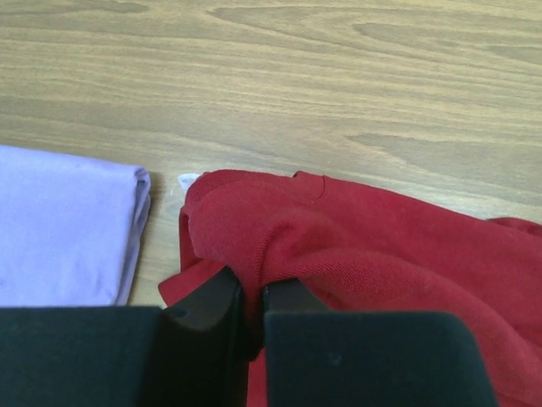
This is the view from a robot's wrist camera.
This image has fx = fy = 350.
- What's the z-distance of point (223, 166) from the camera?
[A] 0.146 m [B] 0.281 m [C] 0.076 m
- [B]
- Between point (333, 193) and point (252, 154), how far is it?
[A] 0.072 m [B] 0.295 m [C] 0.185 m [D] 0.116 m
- [A]
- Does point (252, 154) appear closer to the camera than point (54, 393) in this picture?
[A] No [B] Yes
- [A]
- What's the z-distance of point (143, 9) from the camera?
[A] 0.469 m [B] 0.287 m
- [B]
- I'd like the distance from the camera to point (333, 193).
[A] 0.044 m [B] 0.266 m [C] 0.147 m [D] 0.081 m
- [B]
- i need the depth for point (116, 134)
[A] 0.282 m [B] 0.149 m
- [A]
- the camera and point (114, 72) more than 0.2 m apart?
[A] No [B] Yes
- [B]
